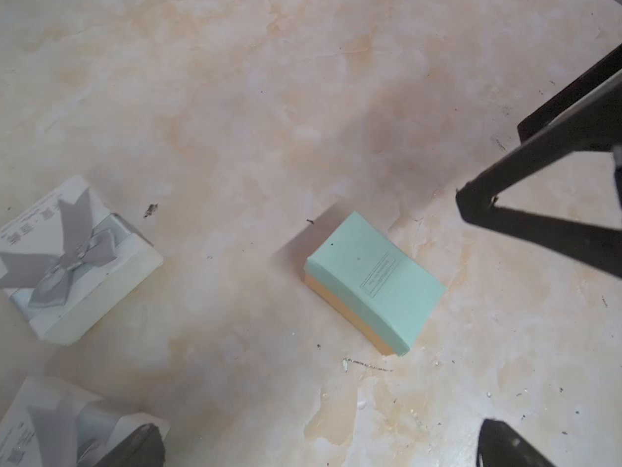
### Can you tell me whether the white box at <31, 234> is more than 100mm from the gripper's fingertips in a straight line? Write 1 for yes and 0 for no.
1

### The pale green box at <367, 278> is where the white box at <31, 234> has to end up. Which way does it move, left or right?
right

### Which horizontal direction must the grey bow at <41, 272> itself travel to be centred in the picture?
right

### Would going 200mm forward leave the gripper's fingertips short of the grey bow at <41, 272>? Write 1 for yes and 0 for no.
0

